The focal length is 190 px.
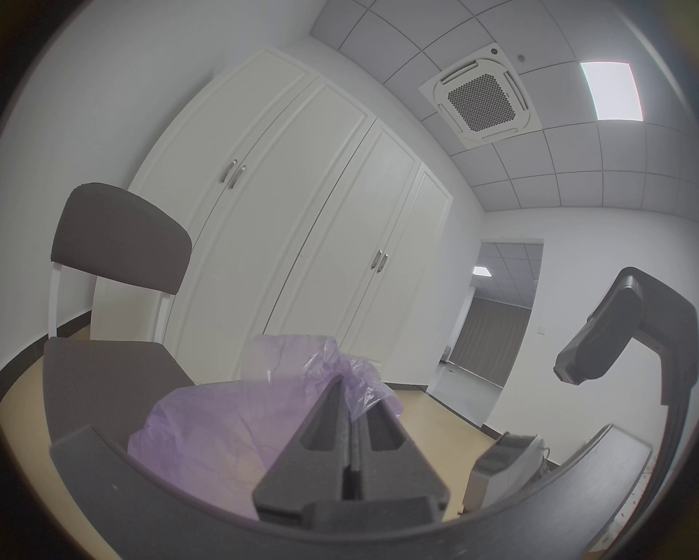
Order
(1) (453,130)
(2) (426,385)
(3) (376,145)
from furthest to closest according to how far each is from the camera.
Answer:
(2) (426,385), (1) (453,130), (3) (376,145)

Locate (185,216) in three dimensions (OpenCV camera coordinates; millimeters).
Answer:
(-626, -249, 558)

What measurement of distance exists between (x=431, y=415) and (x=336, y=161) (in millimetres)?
2378

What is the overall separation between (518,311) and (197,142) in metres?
7.258

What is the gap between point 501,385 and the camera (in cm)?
422.8

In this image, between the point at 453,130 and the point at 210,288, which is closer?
the point at 210,288

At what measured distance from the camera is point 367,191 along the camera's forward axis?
908mm

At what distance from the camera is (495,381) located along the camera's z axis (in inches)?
169.89

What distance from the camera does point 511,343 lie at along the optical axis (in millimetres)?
4320

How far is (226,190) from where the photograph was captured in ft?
2.026

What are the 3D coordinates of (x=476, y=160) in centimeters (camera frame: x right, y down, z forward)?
(159.2, -149.5, 181.6)

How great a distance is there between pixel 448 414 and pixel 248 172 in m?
2.813

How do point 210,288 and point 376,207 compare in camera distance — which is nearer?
point 210,288

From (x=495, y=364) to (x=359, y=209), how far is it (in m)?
6.086

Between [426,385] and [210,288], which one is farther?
[426,385]

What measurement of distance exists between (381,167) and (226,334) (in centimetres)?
111.4

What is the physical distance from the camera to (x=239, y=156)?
613mm

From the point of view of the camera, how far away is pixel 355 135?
32.57 inches

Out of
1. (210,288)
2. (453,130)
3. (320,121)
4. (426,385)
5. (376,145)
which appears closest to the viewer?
(210,288)

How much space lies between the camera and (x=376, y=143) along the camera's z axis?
88.9 cm

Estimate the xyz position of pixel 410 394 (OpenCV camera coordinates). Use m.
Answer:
(0.772, 1.421, 2.086)

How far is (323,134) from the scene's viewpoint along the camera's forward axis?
75.4 centimetres

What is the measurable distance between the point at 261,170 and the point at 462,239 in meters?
2.484
